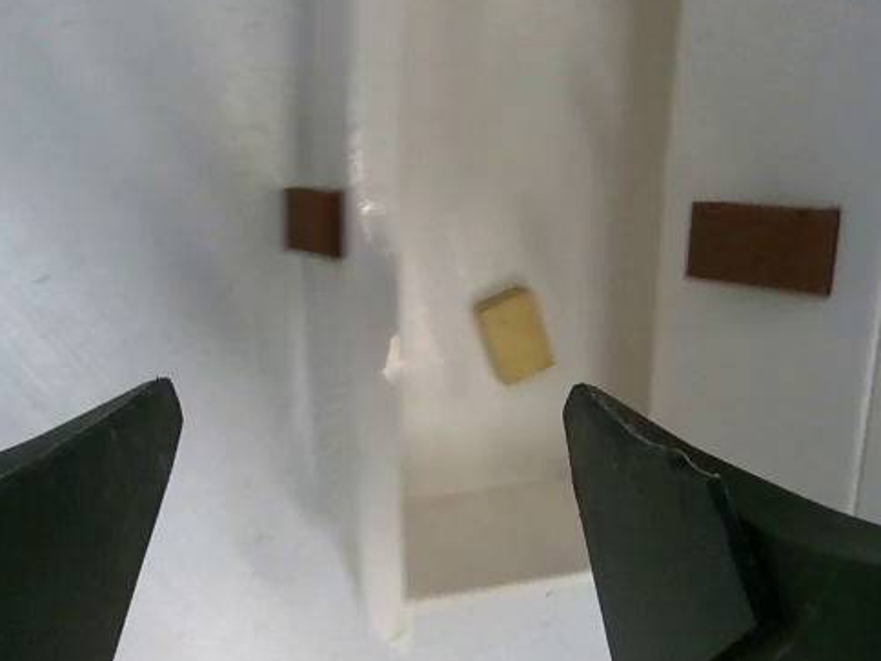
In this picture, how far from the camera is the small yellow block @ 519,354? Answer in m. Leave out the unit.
0.285
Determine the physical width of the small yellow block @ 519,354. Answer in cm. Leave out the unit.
2.3
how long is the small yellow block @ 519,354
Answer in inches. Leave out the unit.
1.4
